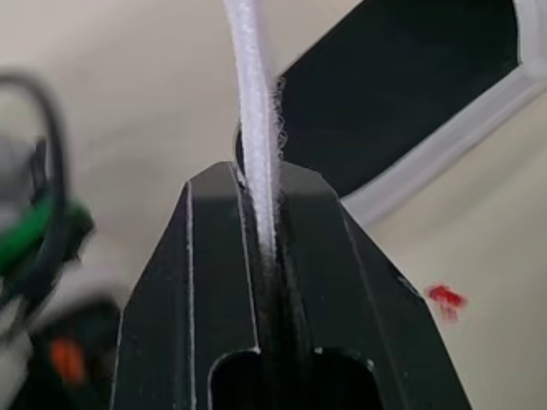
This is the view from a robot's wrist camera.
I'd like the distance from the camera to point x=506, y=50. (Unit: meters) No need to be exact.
0.26 m
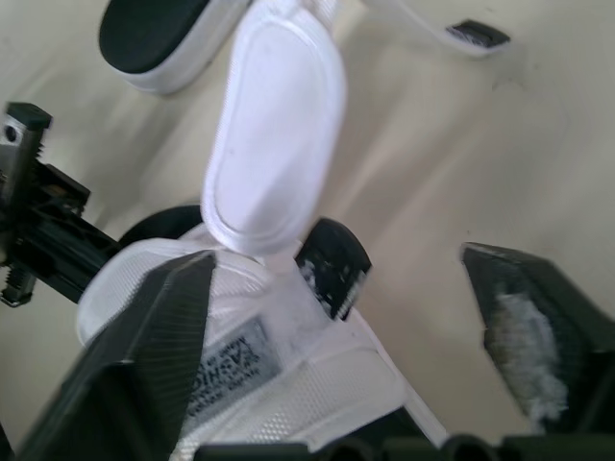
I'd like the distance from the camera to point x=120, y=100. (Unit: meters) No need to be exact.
0.27 m
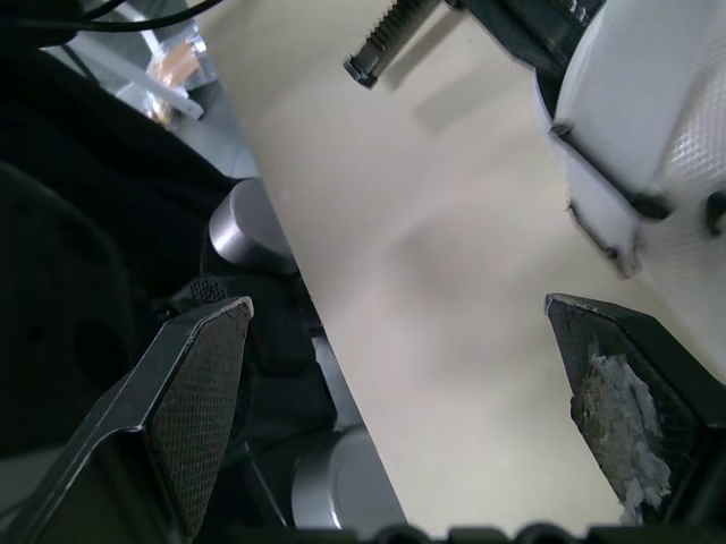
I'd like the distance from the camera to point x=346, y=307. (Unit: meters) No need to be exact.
0.20 m
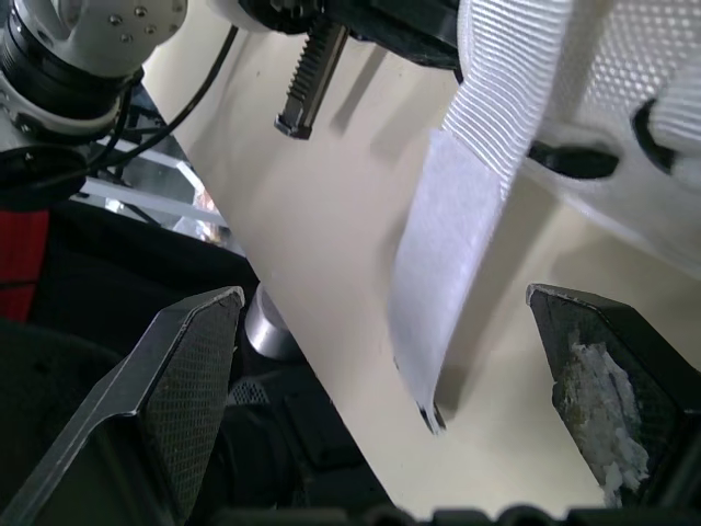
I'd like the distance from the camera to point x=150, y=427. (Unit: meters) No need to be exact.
0.06 m
